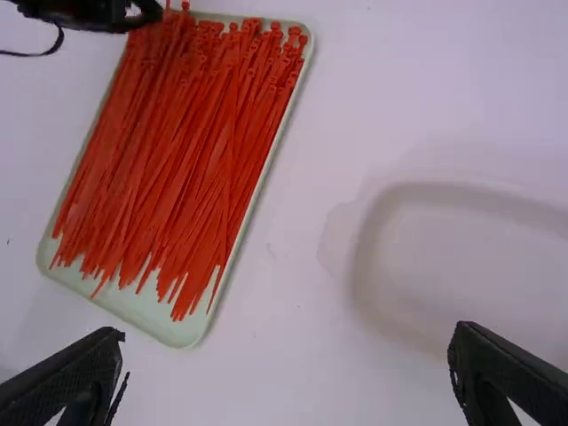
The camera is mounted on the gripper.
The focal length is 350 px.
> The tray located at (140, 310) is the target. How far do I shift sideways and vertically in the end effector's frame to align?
Move 16.0 cm to the left and 18.5 cm down.
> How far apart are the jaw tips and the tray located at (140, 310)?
The tray located at (140, 310) is 33.4 cm away.
